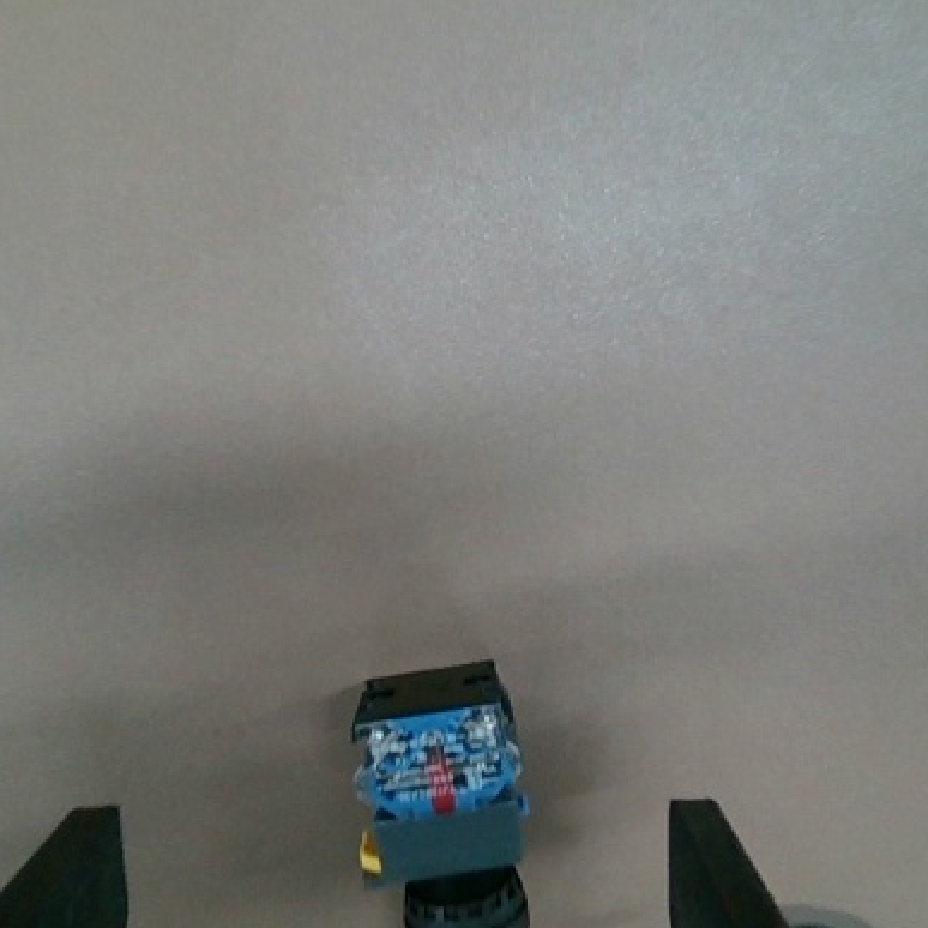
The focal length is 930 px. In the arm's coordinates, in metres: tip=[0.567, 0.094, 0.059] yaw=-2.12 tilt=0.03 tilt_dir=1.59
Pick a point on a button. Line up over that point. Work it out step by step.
Button: at (447, 852)
Going straight down, the gripper lands at: (410, 734)
Error right in the picture ≈ 0.008 m
Error up in the picture ≈ -0.024 m
Picture right, in the arm's axes = (cos(yaw), sin(yaw)) = (cos(-2.12), sin(-2.12)) = (-0.522, -0.853)
Picture up, in the arm's axes = (-sin(yaw), cos(yaw)) = (0.853, -0.522)
Move = error right × picture right + error up × picture up = 0.008 × (-0.522, -0.853) + (-0.024) × (0.853, -0.522) = (-0.025, 0.006) m
Target = tip + move = (0.567, 0.094) + (-0.025, 0.006) = (0.542, 0.100) m
Length of the move = √((-0.025)² + 0.006²) = 0.026 m
Lined up before moving (within 0.02 m)? 0.026 ≥ 0.02, so no
